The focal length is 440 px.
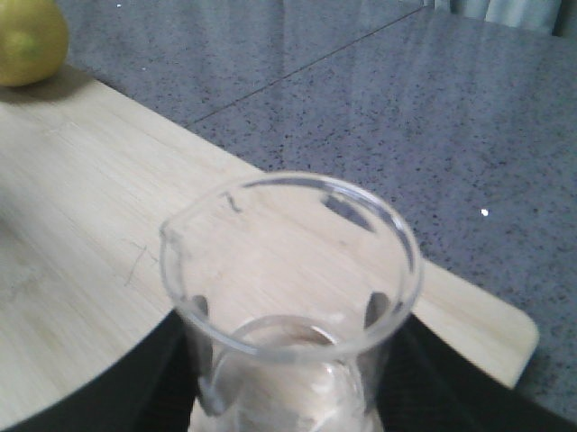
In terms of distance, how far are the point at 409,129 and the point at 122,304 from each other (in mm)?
194

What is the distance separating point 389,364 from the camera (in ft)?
0.322

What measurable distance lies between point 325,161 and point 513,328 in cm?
13.3

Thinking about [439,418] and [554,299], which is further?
[554,299]

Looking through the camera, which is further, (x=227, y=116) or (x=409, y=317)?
(x=227, y=116)

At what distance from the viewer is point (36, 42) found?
24.9cm

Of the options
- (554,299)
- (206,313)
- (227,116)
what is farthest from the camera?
(227,116)

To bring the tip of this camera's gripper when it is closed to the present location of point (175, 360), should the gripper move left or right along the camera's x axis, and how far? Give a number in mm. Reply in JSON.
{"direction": "left", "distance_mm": 23}

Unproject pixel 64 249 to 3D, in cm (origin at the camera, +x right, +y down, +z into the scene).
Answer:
(-8.9, 1.7, 17.4)

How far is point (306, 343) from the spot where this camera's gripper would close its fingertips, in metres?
0.008

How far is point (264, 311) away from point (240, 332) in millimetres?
11

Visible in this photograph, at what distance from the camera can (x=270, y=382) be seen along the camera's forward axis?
3.75 inches

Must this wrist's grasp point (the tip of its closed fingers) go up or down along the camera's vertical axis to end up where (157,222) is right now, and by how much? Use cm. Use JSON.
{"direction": "up", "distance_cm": 2.5}

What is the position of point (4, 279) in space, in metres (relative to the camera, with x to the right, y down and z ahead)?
(-0.105, 0.027, 0.163)

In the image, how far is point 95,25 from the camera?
41.7cm

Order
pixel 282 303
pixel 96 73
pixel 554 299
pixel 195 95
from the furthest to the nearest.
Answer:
pixel 96 73 > pixel 195 95 > pixel 554 299 > pixel 282 303

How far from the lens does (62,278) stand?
0.536 ft

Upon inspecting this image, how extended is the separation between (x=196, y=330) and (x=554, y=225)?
0.596 feet

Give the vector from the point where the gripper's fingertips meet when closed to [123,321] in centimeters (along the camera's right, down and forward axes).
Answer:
(-5.7, 0.7, 3.1)

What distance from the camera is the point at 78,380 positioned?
0.437ft

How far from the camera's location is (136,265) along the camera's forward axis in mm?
167

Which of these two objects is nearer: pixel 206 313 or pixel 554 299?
pixel 206 313

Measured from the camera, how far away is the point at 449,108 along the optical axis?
29.0cm

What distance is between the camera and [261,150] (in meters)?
0.256

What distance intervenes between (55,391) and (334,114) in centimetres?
21.6

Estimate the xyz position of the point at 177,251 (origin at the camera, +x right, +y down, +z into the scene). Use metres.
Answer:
(-0.024, 0.009, 0.093)

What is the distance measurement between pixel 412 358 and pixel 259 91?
0.850 ft
